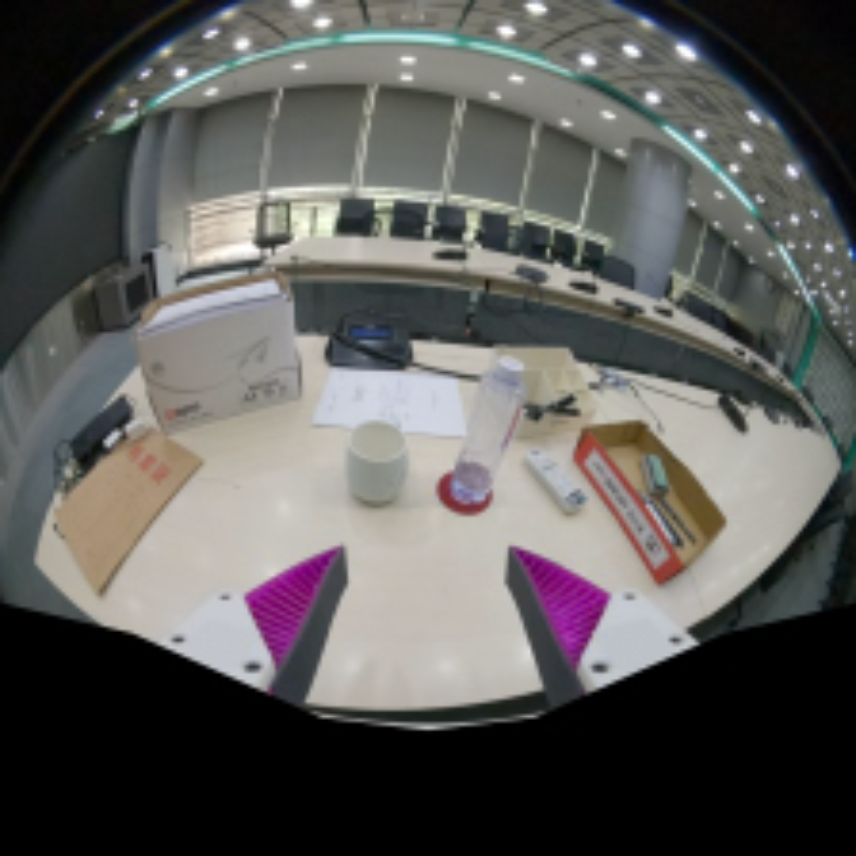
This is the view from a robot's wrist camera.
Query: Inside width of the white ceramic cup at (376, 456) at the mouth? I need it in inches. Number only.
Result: 3.0
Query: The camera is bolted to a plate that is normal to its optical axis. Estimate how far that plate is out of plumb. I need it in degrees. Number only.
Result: 40
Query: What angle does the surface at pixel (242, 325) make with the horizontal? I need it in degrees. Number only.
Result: 89
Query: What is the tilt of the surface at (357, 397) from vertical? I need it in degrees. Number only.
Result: 89
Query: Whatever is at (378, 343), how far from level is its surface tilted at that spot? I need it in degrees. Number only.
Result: 10
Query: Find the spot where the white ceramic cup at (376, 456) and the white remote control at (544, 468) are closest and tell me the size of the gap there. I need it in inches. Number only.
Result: 9.2
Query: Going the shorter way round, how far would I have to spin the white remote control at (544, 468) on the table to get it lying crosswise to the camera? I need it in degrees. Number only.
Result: 62
